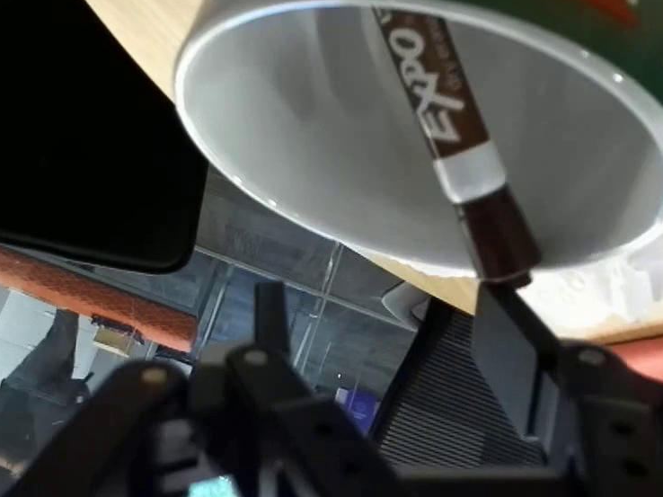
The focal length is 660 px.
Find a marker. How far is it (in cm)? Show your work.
Position in the image: (441, 112)
Edge pixels: (431, 155), (488, 132)
Span in the image = √((488 − 431)² + (155 − 132)²) = 61 px
True span ≈ 1.3 cm
Distance from the camera = focal length × true span / span in the image = 660 × 1.3 / 61 = 14.1 cm
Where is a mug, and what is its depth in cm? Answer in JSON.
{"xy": [271, 112], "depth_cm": 19.0}
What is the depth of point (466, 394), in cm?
99.4
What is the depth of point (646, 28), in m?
0.11
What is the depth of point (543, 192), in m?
0.19
